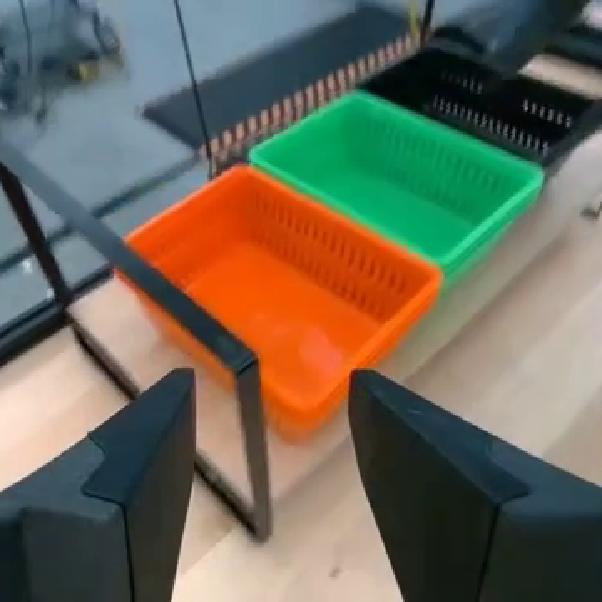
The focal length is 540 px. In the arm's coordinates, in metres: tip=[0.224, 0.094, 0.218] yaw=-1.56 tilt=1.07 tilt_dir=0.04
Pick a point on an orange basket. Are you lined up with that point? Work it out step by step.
Orange basket: at (290, 301)
Where the gripper would land if it went straight down: below the image
Gap right in the image ≈ 0.023 m
Gap up in the image ≈ 0.184 m
Image right, in the arm's axes = (cos(yaw), sin(yaw)) = (cos(-1.56), sin(-1.56)) = (0.011, -1.000)
Image up, in the arm's axes = (-sin(yaw), cos(yaw)) = (1.000, 0.011)
Move = gap right × image right + gap up × image up = 0.023 × (0.011, -1.000) + 0.184 × (1.000, 0.011) = (0.184, -0.021) m
Target = tip + move = (0.224, 0.094) + (0.184, -0.021) = (0.408, 0.073) m
Distance to move = √(0.184² + (-0.021)²) = 0.185 m
Lined up (within 0.02 m)? 0.185 ≥ 0.02, so no
